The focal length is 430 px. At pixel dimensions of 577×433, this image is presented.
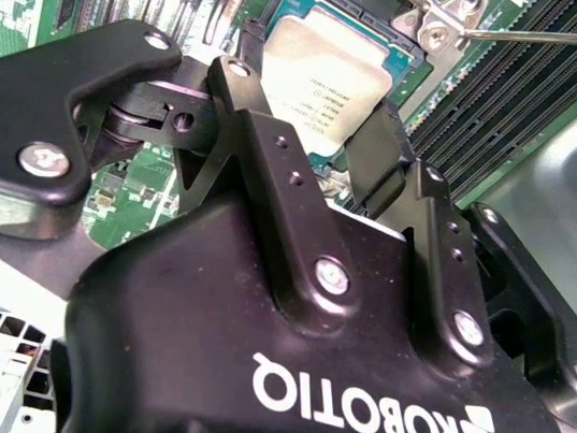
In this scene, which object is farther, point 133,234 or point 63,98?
point 133,234

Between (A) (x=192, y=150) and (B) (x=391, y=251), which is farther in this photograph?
(A) (x=192, y=150)

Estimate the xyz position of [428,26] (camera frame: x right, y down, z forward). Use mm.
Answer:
(42, -58, 131)

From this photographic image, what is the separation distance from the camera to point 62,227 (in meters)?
0.059

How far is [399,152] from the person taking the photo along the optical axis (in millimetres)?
118

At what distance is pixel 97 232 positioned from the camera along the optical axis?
20.1 cm

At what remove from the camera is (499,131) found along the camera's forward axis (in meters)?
0.160

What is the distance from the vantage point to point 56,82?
68 millimetres

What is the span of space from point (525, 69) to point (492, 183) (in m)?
0.050

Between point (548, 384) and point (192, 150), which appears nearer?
point (548, 384)

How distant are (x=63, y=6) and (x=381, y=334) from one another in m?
0.117

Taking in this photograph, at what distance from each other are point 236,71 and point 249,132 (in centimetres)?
2.7

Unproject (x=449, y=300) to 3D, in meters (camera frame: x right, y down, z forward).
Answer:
(0.027, 0.014, 0.073)

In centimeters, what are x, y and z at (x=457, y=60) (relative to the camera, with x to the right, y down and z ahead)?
(5.5, -5.1, 14.2)

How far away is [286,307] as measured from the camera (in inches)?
2.35

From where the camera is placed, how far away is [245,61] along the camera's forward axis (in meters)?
0.107

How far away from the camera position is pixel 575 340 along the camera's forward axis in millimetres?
88

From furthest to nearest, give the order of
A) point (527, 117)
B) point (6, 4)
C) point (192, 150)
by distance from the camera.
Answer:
point (527, 117) → point (6, 4) → point (192, 150)

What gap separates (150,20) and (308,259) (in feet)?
0.349

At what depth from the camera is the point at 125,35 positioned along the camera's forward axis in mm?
86

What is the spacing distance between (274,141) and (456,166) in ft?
0.373

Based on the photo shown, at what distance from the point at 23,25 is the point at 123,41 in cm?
7.6

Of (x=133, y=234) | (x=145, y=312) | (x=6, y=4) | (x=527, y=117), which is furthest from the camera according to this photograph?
(x=133, y=234)
